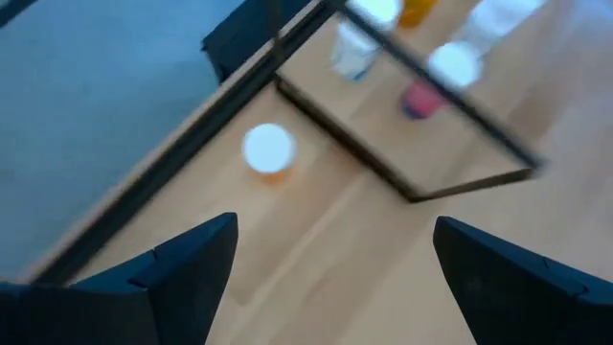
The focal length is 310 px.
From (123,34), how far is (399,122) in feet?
3.877

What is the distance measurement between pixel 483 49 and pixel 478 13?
0.036 m

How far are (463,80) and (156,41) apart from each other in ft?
3.822

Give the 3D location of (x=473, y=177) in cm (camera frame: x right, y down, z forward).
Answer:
(19.4, 0.3, 36.3)

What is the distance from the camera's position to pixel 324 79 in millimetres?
316

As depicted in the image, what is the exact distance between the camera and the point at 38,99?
3.352 feet

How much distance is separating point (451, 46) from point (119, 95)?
3.651ft

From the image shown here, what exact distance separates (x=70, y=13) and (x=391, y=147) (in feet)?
4.398

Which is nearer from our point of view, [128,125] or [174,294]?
[174,294]

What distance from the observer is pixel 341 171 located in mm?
348

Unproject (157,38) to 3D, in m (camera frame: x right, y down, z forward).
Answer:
(-0.546, -0.492, 1.109)

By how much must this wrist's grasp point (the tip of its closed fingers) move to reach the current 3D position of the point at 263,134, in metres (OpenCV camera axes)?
(-0.051, -0.055, 0.169)

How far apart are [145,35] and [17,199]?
2.217 ft

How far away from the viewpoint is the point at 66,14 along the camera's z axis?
109.5 cm

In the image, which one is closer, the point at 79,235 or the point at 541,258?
the point at 541,258

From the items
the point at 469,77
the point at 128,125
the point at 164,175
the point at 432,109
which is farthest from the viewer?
the point at 128,125

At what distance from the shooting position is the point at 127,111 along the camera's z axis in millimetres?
1033

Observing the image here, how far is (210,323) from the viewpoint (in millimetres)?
86

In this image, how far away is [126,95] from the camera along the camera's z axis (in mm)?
1046

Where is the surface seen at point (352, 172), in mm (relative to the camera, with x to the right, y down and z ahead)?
(49, -3, 349)

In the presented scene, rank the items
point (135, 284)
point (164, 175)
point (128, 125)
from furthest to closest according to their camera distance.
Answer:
point (128, 125) → point (164, 175) → point (135, 284)

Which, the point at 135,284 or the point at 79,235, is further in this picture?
the point at 79,235

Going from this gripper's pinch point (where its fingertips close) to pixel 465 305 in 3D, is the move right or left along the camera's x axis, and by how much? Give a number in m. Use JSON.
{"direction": "right", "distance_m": 0.035}

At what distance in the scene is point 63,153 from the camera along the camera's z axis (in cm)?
98.8

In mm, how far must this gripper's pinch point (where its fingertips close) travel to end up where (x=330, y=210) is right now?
231

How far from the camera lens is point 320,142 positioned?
0.351 metres

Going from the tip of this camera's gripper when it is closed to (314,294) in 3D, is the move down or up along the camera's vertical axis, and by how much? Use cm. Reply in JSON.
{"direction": "down", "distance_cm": 10.5}
